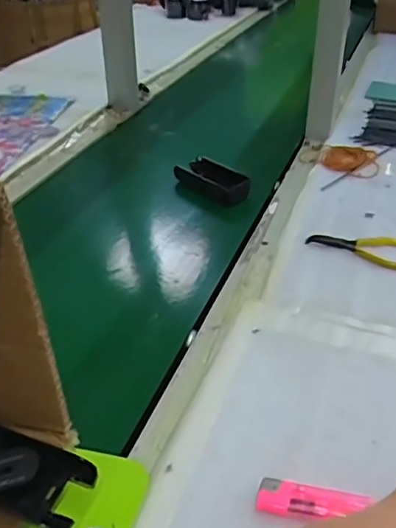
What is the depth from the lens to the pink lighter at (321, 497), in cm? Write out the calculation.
Edge pixels: (259, 484), (370, 505)
True size across the line of sight ≈ 7.7 cm
Apparent size = sqrt((370 - 259)^2 + (505 - 484)^2) = 113 px
Focal length ≈ 560 px
Depth = focal length * true size / apparent size = 560 * 7.7 / 113 = 38.2 cm
